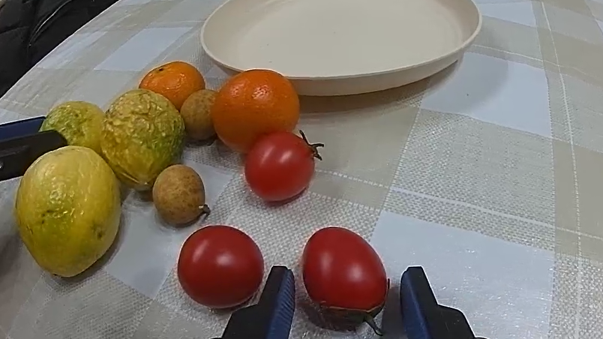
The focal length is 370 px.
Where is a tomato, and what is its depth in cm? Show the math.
Location: (344, 269)
Opposite edges: (301, 261), (387, 277)
Span in the image = sqrt((387 - 301)^2 + (277 - 261)^2) = 87 px
Actual span ≈ 3.1 cm
Depth = focal length * actual span / span in the image = 370 * 3.1 / 87 = 13.2 cm
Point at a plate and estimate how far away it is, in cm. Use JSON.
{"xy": [349, 24], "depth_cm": 28.7}
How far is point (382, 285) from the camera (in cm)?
12.5
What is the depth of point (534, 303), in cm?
13.4
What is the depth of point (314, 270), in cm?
12.6
